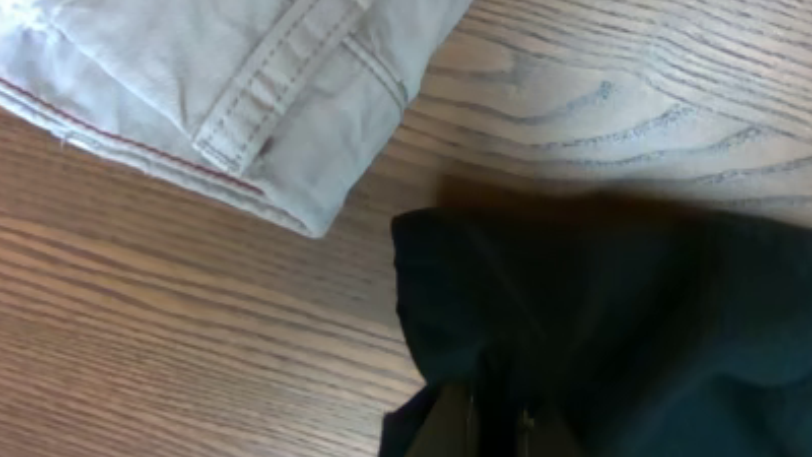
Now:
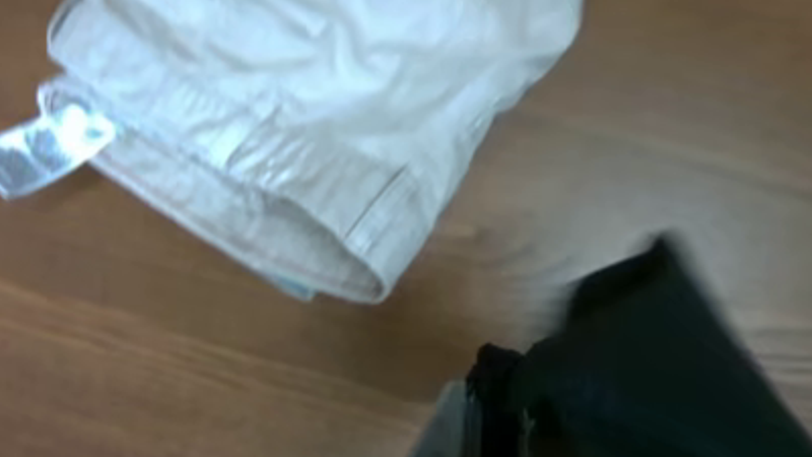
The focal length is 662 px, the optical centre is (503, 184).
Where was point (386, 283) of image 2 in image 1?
[311, 219]
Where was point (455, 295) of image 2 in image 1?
[475, 170]
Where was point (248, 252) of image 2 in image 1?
[63, 120]
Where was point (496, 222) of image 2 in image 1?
[548, 45]
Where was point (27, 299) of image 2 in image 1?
out of view
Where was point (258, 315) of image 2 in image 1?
[153, 195]
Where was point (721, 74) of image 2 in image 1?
out of view
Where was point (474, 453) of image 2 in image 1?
on the gripper
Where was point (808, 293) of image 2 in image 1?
out of view
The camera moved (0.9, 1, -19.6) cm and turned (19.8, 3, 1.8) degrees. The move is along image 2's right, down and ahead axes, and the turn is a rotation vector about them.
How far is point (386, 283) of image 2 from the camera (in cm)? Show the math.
Same point in image 1: (311, 219)
Lens distortion: small
With the camera's turn undone = (311, 219) rotated by (-19.8, -3, -1.8) degrees = (259, 473)
Disparity in y = 473 − 283 = 190 px
Pixels from centre = 473 − 184 = 289 px
Depth = (focal length × move down − pixels from centre × move ahead) ÷ disparity = (662 × 1 − 289 × (-19.6)) ÷ 190 = (662 − (-5664.4)) ÷ 190 = 6326.4 ÷ 190 = 33.3 cm
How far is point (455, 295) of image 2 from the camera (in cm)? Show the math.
Same point in image 1: (475, 170)
Lens distortion: small
With the camera's turn undone = (475, 170) rotated by (-19.8, -3, -1.8) degrees = (441, 409)
Disparity in y = 409 − 295 = 114 px
Pixels from centre = 409 − 184 = 225 px
Depth = (focal length × move down − pixels from centre × move ahead) ÷ disparity = (662 × 1 − 225 × (-19.6)) ÷ 114 = (662 − (-4410)) ÷ 114 = 5072 ÷ 114 = 44.5 cm
